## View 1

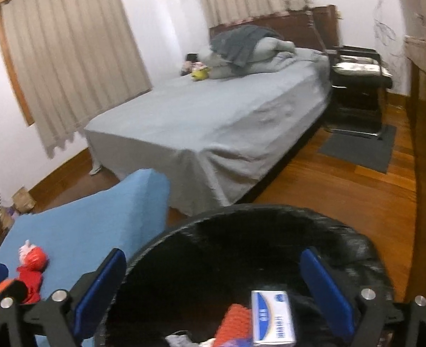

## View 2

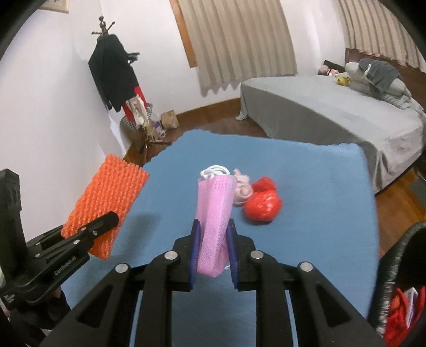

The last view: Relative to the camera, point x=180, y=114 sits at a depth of 222cm.
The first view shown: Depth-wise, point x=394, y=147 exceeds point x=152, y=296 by 82cm.
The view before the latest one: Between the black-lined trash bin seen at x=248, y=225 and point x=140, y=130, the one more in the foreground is the black-lined trash bin seen at x=248, y=225.
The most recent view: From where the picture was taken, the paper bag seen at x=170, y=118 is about 212cm away.
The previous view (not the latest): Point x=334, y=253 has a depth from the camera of 22cm.
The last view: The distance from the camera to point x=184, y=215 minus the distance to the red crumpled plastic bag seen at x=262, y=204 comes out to 6cm.
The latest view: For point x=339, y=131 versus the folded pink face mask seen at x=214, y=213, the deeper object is point x=339, y=131.
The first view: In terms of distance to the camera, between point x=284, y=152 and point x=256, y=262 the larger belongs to point x=284, y=152.
